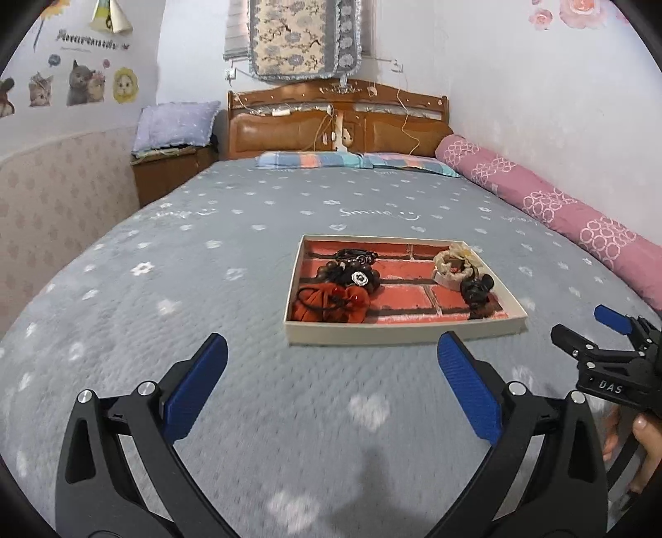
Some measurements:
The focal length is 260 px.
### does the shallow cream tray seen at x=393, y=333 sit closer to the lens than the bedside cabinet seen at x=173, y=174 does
Yep.

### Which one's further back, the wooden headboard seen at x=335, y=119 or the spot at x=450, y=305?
The wooden headboard seen at x=335, y=119.

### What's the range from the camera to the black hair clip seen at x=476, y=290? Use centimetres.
~33.8 centimetres.

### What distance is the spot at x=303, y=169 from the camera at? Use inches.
~52.8 inches.

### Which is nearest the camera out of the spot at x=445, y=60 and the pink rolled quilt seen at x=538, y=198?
The pink rolled quilt seen at x=538, y=198.

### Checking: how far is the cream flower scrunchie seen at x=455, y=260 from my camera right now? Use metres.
~0.377 metres.

